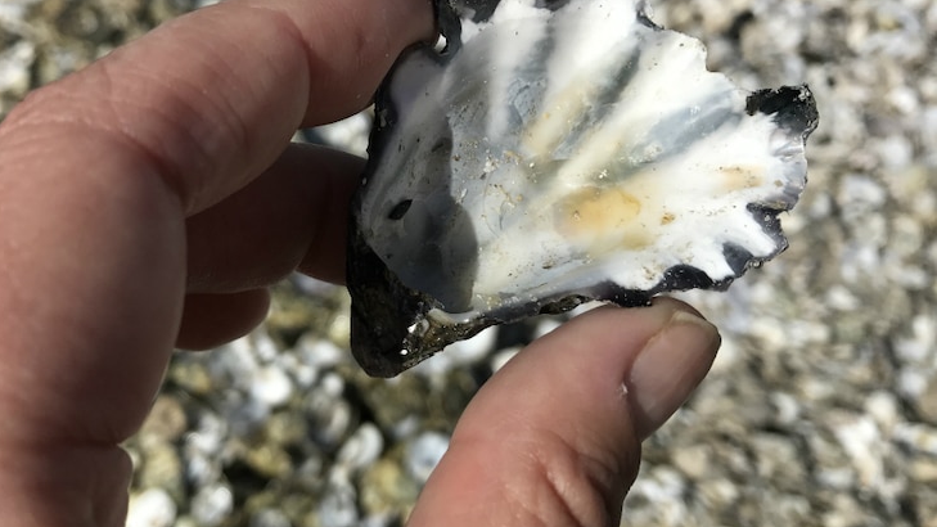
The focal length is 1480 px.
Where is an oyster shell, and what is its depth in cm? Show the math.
Position in the image: (557, 160)
Edge pixels: (352, 233), (803, 86)
Size in pixels = √((803 − 352)² + (233 − 86)²) = 474 px
Real size ≈ 5.8 cm
Distance from the camera = focal length × real size / size in pixels = 1480 × 5.8 / 474 = 18.1 cm
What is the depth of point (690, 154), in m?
0.18
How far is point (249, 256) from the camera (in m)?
0.20
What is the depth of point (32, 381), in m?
0.13
